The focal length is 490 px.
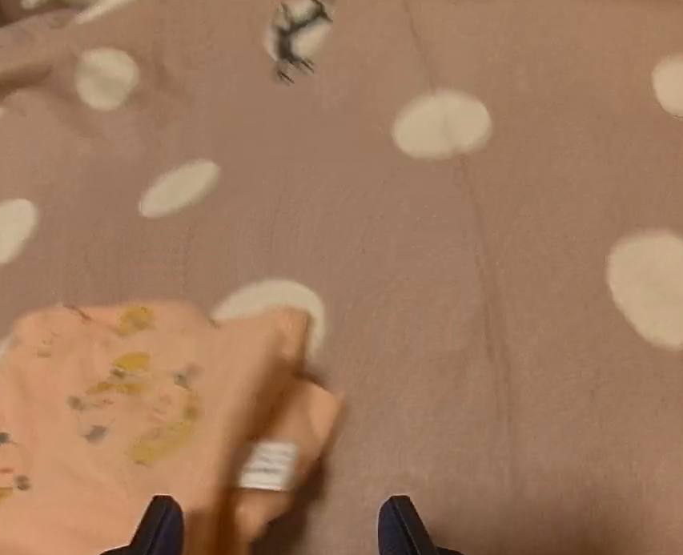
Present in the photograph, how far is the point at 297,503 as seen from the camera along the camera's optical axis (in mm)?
169

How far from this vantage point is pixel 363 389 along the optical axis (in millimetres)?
194

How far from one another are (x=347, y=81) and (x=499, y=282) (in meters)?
0.234

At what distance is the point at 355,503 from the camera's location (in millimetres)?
164

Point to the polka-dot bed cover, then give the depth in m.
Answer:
[523, 330], 0.194 m

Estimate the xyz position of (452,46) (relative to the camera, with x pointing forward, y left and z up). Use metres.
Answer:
(0.353, -0.090, 0.184)

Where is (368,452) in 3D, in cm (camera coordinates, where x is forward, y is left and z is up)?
(17.6, -1.1, -6.5)

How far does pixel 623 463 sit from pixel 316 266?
0.563 ft

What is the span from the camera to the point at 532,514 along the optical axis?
0.144m

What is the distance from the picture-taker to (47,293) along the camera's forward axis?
13.14 inches

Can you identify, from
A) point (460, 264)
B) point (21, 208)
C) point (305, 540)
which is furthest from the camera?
point (21, 208)

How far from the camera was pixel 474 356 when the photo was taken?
19.1 cm

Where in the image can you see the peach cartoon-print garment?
[90,474]

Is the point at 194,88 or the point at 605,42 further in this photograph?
the point at 194,88

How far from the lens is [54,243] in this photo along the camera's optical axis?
382mm

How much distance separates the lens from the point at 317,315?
0.752ft

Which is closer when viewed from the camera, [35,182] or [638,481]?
[638,481]

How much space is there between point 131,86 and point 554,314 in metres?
0.431

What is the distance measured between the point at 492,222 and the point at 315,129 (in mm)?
174
